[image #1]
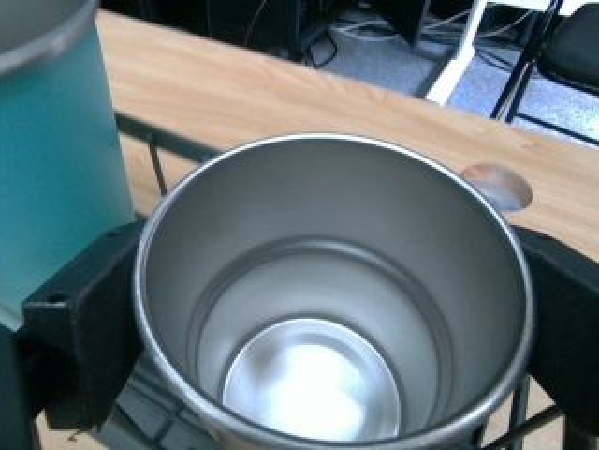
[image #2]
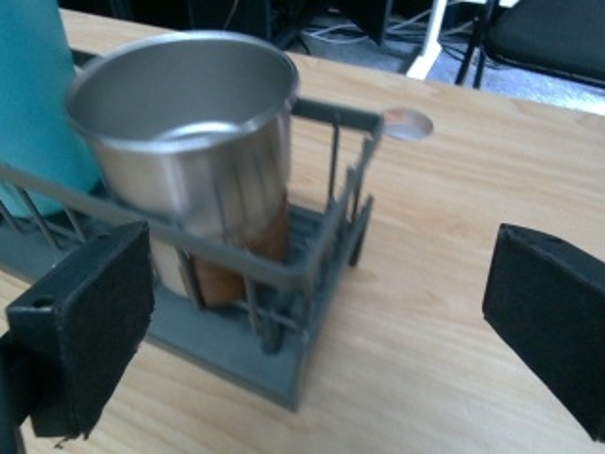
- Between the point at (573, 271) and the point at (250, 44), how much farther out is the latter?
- 0.092 m
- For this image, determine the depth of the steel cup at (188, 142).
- 0.119 m
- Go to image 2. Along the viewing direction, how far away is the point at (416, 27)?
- 1.870 m
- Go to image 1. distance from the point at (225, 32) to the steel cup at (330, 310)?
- 1.589 m
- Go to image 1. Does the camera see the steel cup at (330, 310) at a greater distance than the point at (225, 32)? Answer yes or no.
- no
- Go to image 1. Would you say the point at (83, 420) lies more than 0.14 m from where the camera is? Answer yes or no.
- no
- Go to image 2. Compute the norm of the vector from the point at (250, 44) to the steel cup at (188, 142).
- 0.066 m
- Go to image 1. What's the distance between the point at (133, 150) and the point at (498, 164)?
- 0.277 m
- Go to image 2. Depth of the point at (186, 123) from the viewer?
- 0.182 m
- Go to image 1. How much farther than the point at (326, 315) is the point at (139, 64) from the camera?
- 0.265 m
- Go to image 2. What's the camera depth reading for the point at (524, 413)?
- 0.193 m
